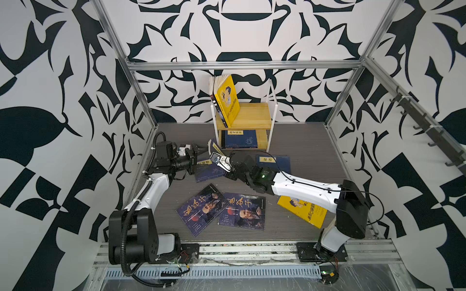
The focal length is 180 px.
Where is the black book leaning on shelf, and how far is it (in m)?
(213, 96), 0.784 m
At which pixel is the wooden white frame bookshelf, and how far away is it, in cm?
(252, 127), 94.2 cm
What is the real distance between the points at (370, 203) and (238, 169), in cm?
75.0
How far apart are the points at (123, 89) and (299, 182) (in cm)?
101.6
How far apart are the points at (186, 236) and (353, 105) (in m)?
1.102
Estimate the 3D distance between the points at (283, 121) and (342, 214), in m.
0.920
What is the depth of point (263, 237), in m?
0.801
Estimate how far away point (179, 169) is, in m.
0.729
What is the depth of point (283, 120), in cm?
127.3
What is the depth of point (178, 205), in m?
0.894
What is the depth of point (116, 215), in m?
0.428
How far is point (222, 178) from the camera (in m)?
0.984
